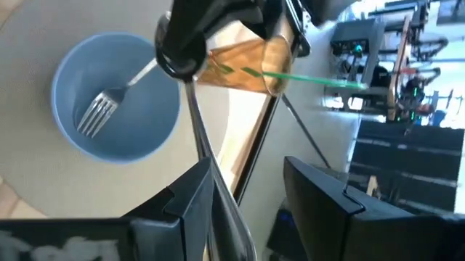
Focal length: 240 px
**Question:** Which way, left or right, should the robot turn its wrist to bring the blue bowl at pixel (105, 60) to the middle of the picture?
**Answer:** left

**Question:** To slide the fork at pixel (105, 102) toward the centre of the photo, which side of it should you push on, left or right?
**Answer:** left

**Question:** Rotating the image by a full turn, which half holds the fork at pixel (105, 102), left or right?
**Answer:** left

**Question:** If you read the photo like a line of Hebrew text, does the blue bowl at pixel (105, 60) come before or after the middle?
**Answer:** after

